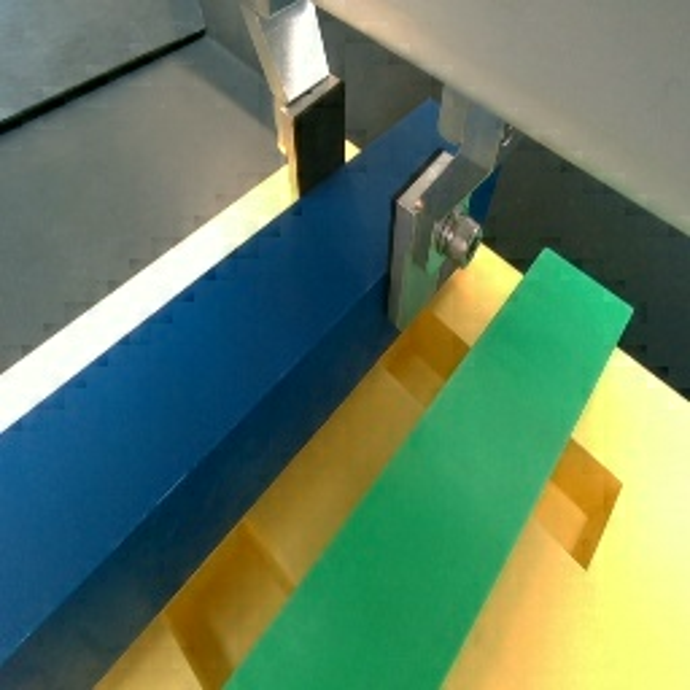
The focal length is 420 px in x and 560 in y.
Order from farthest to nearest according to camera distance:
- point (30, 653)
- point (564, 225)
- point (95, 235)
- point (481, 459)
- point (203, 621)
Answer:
point (95, 235) > point (564, 225) > point (203, 621) > point (481, 459) > point (30, 653)

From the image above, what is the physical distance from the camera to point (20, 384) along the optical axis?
16.2 cm

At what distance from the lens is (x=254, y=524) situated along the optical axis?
0.142 metres

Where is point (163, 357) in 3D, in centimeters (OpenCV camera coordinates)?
(-4.4, 0.2, 10.6)

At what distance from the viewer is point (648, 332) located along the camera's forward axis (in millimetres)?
236

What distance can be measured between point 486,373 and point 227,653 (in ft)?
0.373

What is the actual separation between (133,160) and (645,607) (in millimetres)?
356

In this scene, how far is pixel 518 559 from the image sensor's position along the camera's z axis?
5.50 inches

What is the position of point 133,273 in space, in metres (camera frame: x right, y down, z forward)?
(-0.129, -0.034, 0.264)

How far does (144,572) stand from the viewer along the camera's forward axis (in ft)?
0.319

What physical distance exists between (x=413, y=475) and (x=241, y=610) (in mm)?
75

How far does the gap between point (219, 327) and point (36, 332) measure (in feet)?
0.628

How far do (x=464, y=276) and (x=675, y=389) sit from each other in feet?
0.460

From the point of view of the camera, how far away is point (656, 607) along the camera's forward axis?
0.439 feet

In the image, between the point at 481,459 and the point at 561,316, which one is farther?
the point at 561,316

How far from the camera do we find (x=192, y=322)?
0.111 metres

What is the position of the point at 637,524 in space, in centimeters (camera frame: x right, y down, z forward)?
(10.6, 4.8, 14.7)

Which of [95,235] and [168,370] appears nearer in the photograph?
[168,370]

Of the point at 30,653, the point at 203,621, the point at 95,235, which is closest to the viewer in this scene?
the point at 30,653

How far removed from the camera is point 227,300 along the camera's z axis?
11.5cm

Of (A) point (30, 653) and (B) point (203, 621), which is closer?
(A) point (30, 653)

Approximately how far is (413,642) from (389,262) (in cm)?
7.5

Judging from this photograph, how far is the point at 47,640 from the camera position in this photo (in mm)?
82
